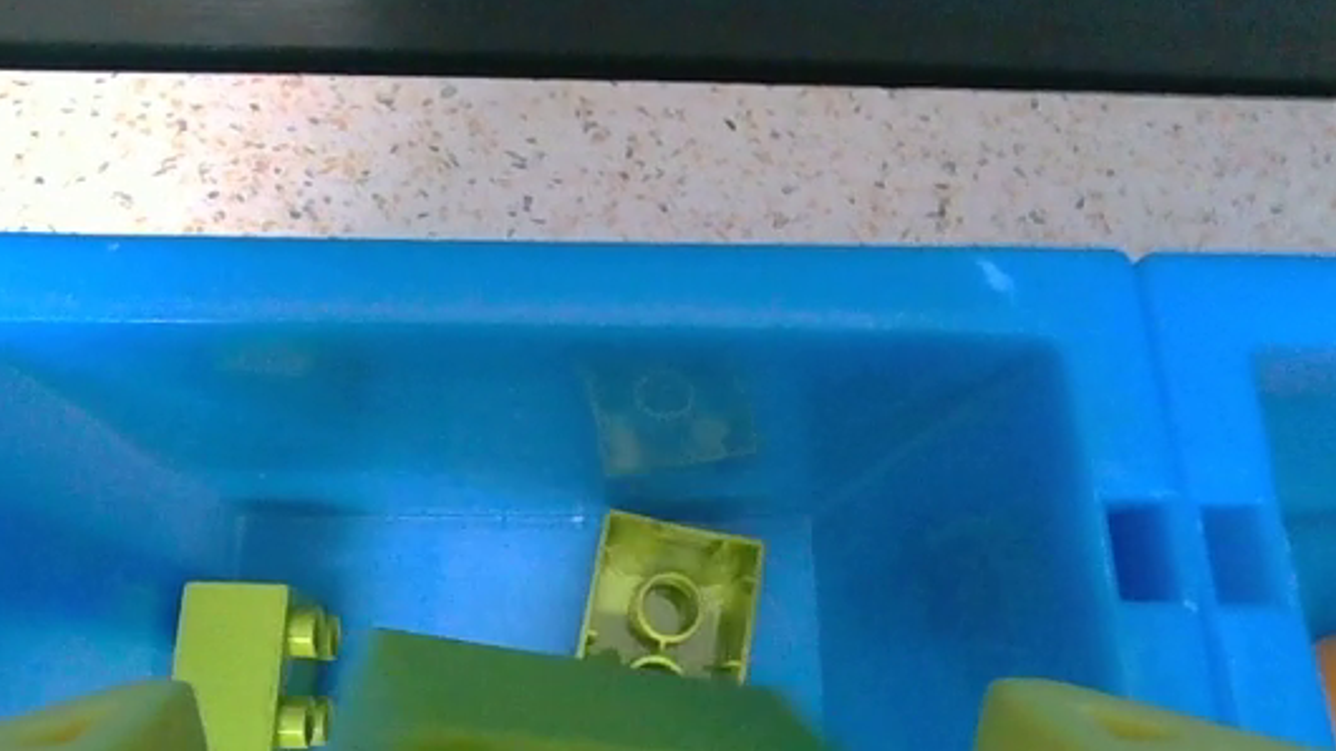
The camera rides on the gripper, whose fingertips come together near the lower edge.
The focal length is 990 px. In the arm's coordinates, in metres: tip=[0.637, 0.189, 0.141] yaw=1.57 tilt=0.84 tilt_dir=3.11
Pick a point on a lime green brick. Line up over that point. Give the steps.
Lime green brick: at (674, 598)
Going straight down, the gripper lands at: (569, 744)
Gap right in the picture ≈ 0.021 m
Gap up in the picture ≈ 0.027 m
Picture right, in the arm's axes = (cos(yaw), sin(yaw)) = (cos(1.57), sin(1.57)) = (0.001, 1.000)
Picture up, in the arm's axes = (-sin(yaw), cos(yaw)) = (-1.000, 0.001)
Move = gap right * picture right + gap up * picture up = 0.021 * (0.001, 1.000) + 0.027 * (-1.000, 0.001) = (-0.027, 0.021) m
Target = tip + move = (0.637, 0.189) + (-0.027, 0.021) = (0.610, 0.210) m
Length of the move = sqrt((-0.027)^2 + 0.021^2) = 0.034 m
Lined up already (within 0.02 m)? 0.034 >= 0.02, so no
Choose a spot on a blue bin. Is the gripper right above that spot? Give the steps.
Blue bin: at (79, 427)
Going straight down, the gripper lands at: (569, 744)
Gap right in the picture ≈ -0.072 m
Gap up in the picture ≈ 0.042 m
Picture right, in the arm's axes = (cos(yaw), sin(yaw)) = (cos(1.57), sin(1.57)) = (0.001, 1.000)
Picture up, in the arm's axes = (-sin(yaw), cos(yaw)) = (-1.000, 0.001)
Move = gap right * picture right + gap up * picture up = -0.072 * (0.001, 1.000) + 0.042 * (-1.000, 0.001) = (-0.042, -0.072) m
Target = tip + move = (0.637, 0.189) + (-0.042, -0.072) = (0.595, 0.117) m
Length of the move = sqrt((-0.042)^2 + (-0.072)^2) = 0.083 m
Lined up (within 0.02 m)? 0.083 >= 0.02, so no
